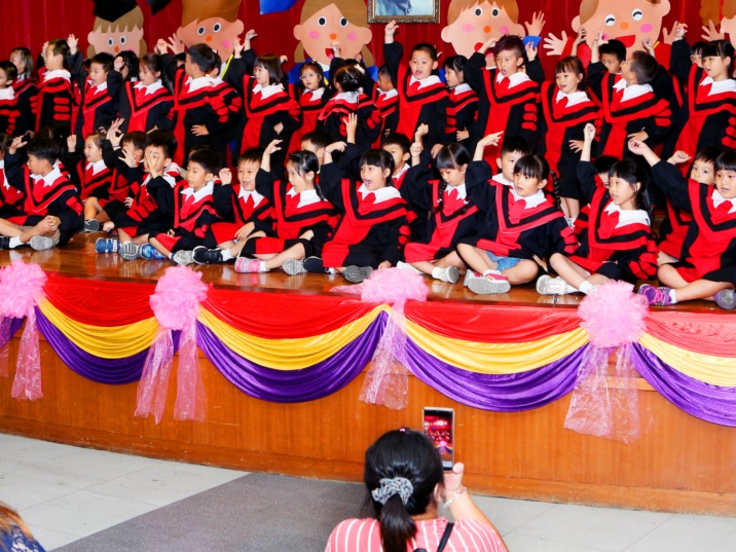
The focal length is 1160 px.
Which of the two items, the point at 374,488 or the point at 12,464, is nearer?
the point at 374,488

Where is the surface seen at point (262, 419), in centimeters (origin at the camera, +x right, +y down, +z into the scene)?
(-47, 64, 519)

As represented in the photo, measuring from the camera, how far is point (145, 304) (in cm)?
530

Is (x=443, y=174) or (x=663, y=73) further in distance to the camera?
(x=663, y=73)

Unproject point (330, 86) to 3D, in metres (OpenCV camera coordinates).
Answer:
(-0.27, -1.35, 8.24)

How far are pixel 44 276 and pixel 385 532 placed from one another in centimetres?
384

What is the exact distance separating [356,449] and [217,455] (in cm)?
71

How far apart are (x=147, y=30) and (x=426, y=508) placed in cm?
808

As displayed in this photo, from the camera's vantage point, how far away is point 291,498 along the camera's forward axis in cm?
486

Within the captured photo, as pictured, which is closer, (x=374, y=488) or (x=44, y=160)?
(x=374, y=488)

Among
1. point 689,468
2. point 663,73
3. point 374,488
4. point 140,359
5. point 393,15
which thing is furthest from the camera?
point 393,15

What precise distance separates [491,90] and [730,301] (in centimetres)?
320

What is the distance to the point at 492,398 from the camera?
185 inches

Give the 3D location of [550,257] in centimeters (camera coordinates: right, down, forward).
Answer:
(84, -9, 535)

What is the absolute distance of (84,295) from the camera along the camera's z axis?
5.48 metres

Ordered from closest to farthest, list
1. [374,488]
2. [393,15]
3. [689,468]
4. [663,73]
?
[374,488], [689,468], [663,73], [393,15]

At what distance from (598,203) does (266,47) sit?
4.49 meters

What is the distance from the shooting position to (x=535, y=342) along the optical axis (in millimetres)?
4598

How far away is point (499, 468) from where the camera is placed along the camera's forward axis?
4799 mm

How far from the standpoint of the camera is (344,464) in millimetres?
5051

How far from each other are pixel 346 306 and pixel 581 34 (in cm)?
386

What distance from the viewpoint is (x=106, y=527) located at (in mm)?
4541

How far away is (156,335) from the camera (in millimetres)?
5237
